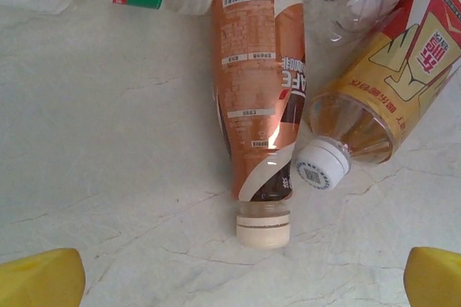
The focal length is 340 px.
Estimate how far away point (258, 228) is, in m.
0.196
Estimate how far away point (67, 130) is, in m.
0.195
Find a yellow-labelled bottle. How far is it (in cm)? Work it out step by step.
Position in the image: (365, 114)
Opposite edges: (353, 64), (417, 121)
Size in pixels = sqrt((417 - 353)**2 + (121 - 64)**2) = 86 px
True size ~ 5.6 cm
Depth = focal length * true size / size in pixels = 340 * 5.6 / 86 = 22.1 cm
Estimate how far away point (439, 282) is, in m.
0.078
